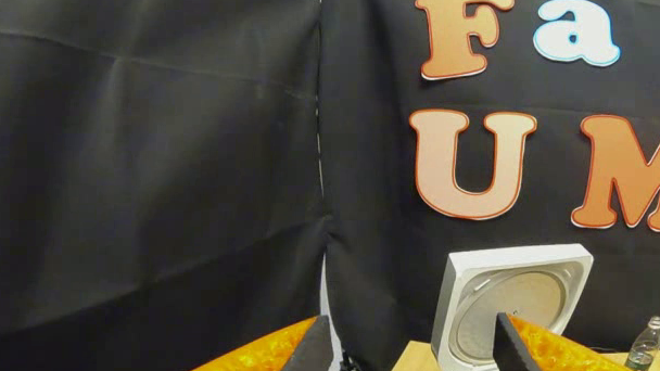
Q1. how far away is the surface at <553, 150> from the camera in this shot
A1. Approximately 0.698 meters.

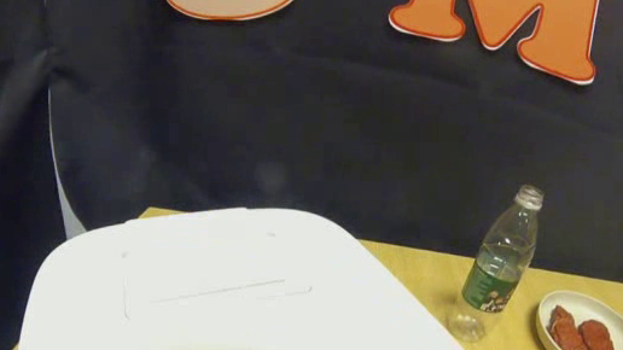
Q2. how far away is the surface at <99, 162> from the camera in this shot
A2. Approximately 0.791 meters.

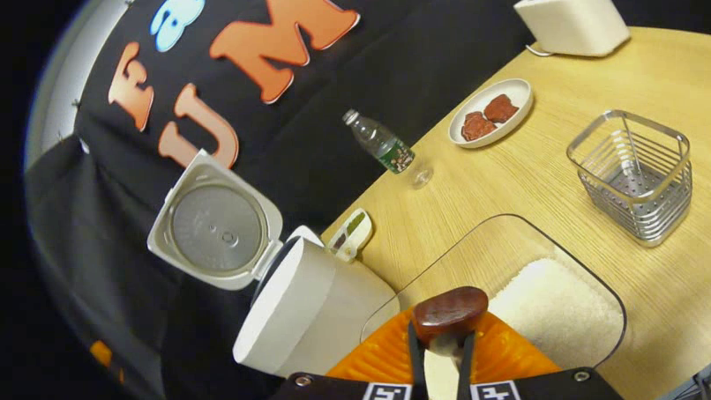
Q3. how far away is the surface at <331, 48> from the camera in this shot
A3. Approximately 0.657 meters.

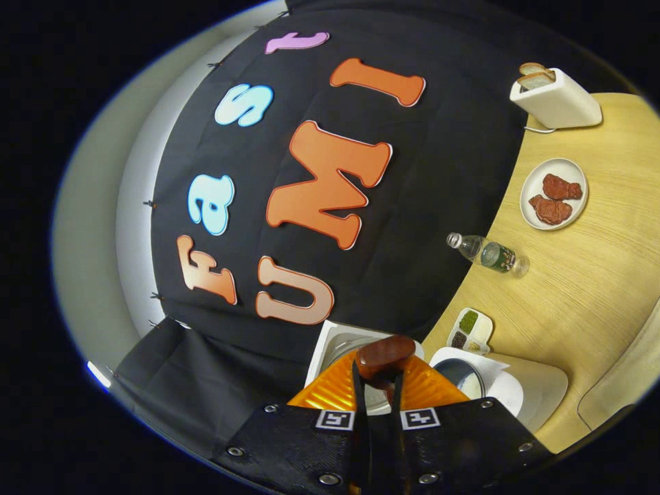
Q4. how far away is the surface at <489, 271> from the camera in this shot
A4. Approximately 0.518 meters.

